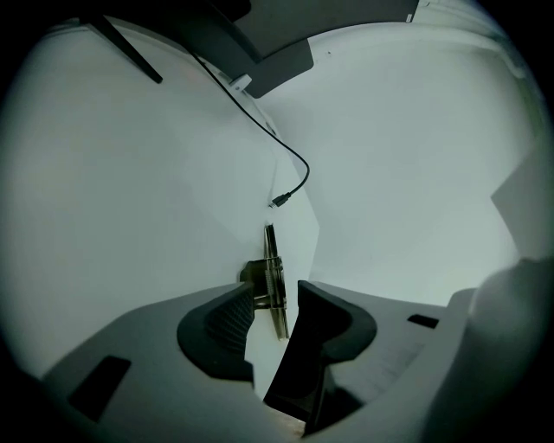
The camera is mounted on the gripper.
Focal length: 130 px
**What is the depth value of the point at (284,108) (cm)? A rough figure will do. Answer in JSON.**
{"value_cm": 54}

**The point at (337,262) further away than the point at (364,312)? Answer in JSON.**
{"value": true}

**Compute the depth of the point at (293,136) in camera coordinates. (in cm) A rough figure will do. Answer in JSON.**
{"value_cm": 58}

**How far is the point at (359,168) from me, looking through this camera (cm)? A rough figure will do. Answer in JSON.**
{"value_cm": 53}

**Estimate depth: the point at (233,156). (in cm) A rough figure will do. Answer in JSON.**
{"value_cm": 19}

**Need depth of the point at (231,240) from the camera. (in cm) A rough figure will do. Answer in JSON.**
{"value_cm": 14}

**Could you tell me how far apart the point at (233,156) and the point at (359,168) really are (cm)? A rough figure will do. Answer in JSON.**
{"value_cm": 59}

